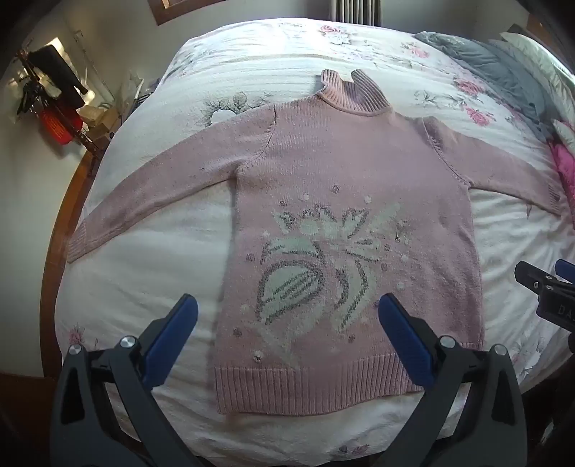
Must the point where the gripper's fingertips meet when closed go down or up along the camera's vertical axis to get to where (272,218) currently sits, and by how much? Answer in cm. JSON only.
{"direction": "up", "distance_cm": 6.0}

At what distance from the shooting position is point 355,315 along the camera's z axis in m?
0.271

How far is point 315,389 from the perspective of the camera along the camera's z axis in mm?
234

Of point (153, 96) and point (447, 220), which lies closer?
point (447, 220)

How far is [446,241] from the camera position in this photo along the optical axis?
0.307m

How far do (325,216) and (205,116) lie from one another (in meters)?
0.343

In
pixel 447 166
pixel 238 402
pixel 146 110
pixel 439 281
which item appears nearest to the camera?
pixel 238 402

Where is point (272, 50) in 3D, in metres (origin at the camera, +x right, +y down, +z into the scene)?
(-0.055, -0.610, 0.533)

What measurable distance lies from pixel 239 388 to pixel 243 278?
15.1cm

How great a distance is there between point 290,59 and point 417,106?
14.96 inches

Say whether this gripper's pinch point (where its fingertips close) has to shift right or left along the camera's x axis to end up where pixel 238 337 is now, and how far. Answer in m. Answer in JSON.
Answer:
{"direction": "left", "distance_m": 0.064}

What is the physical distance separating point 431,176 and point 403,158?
64 millimetres

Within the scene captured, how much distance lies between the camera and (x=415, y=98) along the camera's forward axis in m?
0.421

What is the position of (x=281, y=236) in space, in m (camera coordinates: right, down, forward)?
(-0.010, 0.001, 0.305)

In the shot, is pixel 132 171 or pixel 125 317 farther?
pixel 132 171

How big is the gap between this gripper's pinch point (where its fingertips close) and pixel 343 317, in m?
0.171

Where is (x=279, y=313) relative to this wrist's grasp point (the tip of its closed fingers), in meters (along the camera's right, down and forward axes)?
(-0.012, 0.064, 0.137)

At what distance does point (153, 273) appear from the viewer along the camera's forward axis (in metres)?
0.295

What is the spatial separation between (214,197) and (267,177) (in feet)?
0.303

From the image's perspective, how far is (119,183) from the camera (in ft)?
1.191

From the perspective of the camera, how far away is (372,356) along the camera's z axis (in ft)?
0.824

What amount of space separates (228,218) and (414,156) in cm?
36.7

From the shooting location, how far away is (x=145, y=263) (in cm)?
30.1

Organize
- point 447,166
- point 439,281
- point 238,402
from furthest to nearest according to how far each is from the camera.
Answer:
1. point 447,166
2. point 439,281
3. point 238,402

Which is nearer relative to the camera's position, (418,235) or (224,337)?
(224,337)

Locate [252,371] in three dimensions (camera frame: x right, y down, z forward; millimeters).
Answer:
(-47, 174, 240)

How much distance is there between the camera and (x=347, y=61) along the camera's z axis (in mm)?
502
